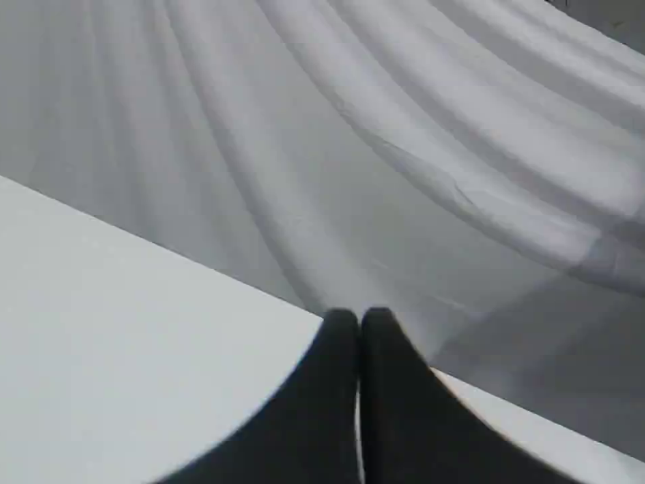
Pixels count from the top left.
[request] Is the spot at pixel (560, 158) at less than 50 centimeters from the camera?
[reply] no
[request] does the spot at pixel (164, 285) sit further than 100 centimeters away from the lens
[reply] no
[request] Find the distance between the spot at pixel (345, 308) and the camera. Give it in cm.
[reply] about 123.7 centimeters
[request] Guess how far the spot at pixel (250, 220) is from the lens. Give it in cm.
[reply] about 119.9 centimeters
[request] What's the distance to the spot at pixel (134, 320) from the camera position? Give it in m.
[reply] about 0.575 meters
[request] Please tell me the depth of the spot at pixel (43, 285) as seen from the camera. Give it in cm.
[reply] about 56.9 centimeters
